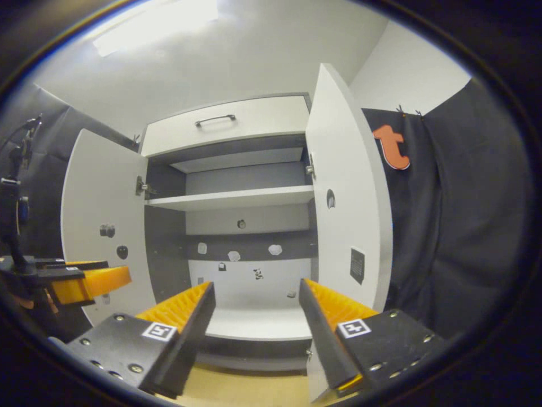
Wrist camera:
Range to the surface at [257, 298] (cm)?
47.1 centimetres

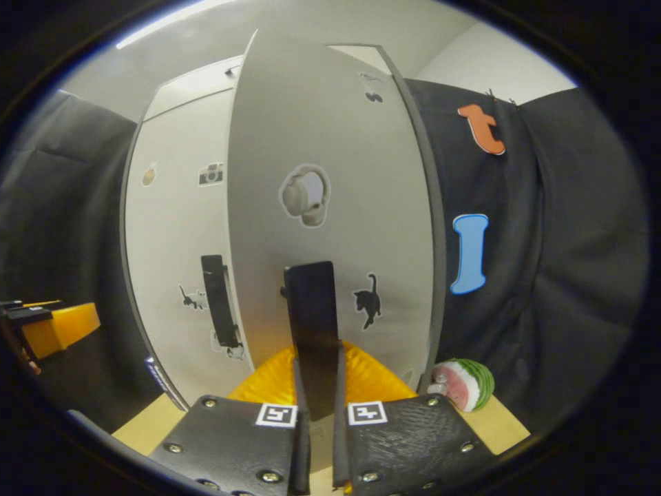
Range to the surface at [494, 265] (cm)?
43.6 centimetres

